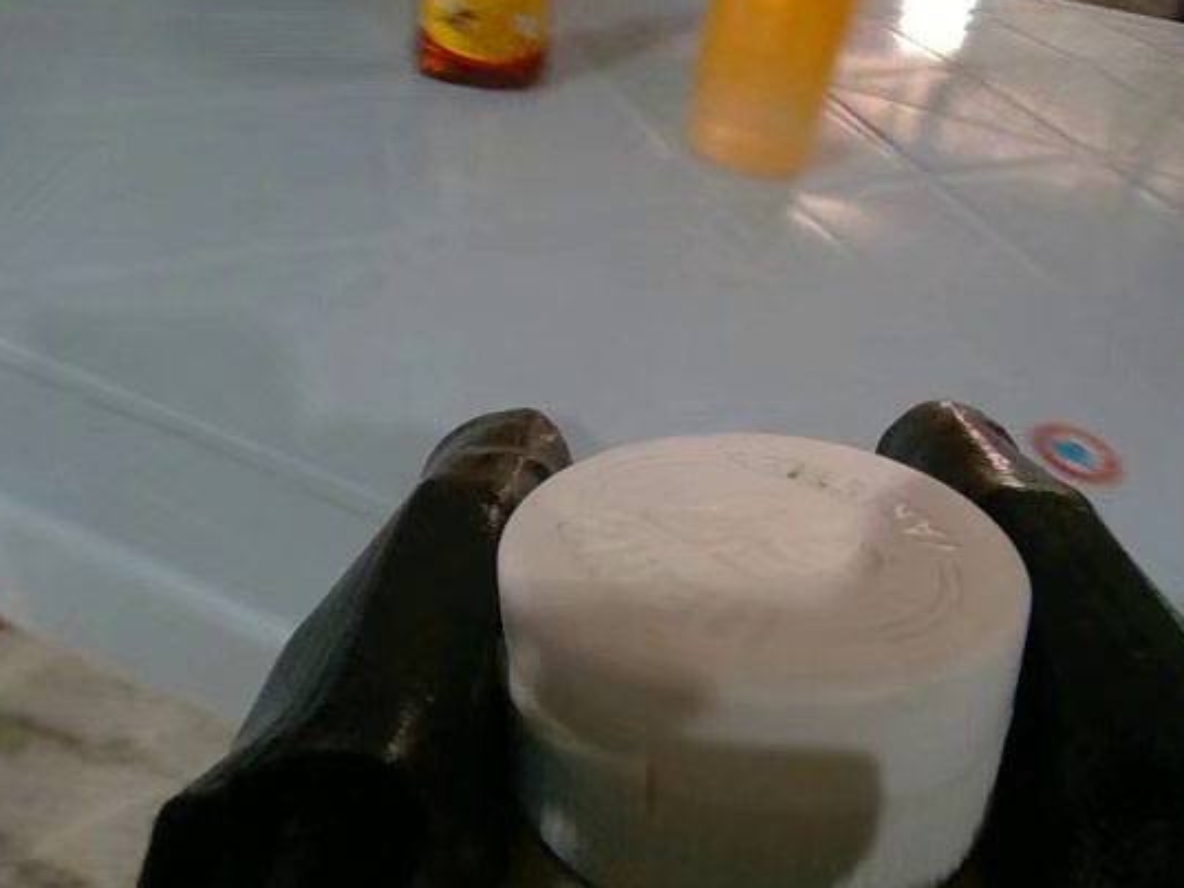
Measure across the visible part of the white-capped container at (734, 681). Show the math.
Actual size ≈ 3.3 cm
Opposite edges: (510, 681), (1015, 681)
Size in pixels = 1015 - 510 = 505 px
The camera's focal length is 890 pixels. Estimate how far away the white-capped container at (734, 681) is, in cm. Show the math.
Depth = focal length * actual size / size in pixels = 890 * 3.3 / 505 = 5.8 cm
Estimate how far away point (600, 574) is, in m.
0.06
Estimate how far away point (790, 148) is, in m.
0.35
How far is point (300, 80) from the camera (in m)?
0.35
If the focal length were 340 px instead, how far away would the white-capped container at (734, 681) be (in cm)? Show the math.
Depth = focal length * actual size / size in pixels = 340 * 3.3 / 505 = 2.2 cm
